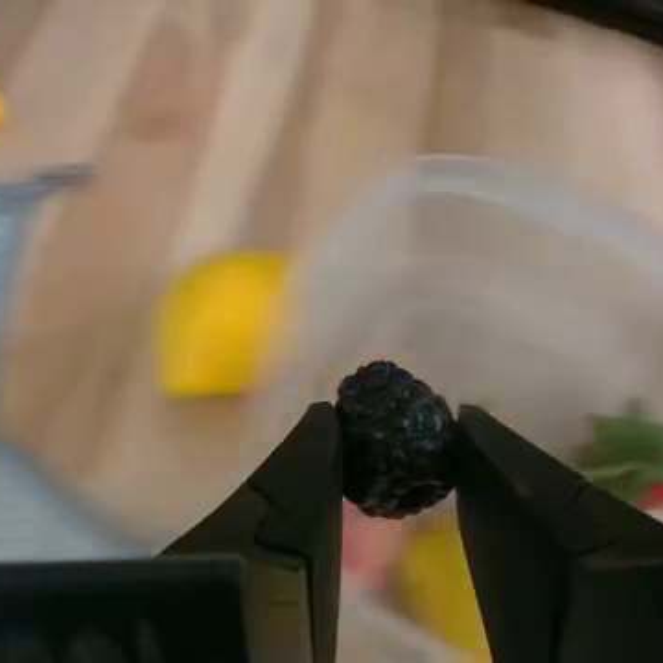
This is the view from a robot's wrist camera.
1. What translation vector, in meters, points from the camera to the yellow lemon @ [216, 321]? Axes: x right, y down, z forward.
(-0.041, -0.002, 0.178)
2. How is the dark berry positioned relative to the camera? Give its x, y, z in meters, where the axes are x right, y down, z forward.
(0.006, 0.014, 0.098)
